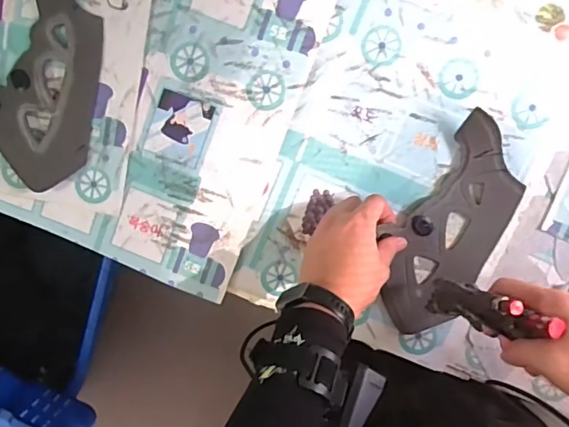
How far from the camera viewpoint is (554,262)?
54.0 cm

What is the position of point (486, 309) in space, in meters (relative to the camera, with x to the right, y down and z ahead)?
(0.162, 0.080, 0.408)

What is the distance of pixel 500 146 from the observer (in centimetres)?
50.7

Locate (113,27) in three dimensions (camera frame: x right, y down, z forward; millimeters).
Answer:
(-182, -195, 509)

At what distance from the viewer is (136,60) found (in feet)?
1.681

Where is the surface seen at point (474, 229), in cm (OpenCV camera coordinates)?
(19.7, 1.8, 53.2)

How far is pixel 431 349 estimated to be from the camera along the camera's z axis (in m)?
0.544

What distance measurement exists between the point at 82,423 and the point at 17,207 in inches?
21.17

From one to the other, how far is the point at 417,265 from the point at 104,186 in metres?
0.352

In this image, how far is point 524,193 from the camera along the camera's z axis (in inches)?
20.94

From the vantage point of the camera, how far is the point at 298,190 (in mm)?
527

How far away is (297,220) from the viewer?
1.736 feet

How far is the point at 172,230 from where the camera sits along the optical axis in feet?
1.713

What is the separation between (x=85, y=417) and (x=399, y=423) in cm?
67.2

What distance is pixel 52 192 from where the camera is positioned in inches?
20.40

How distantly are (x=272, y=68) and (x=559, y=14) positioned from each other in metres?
0.287

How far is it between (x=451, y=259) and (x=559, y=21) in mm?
256

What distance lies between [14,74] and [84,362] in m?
0.632
